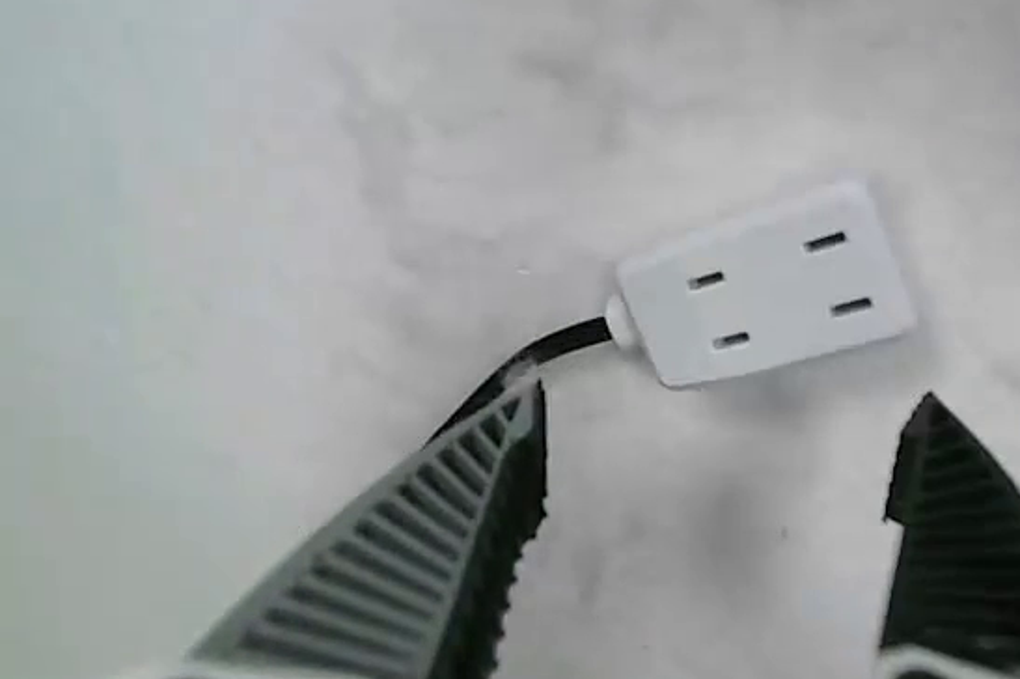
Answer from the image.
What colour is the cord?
Black
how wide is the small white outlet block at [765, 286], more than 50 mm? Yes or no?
no
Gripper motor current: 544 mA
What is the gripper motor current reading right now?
544 mA
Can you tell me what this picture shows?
Two ribbed gripper fingers reach toward a white power outlet block with a dark cord, lying on a pale, blotchy grey surface.
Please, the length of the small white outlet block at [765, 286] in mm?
47
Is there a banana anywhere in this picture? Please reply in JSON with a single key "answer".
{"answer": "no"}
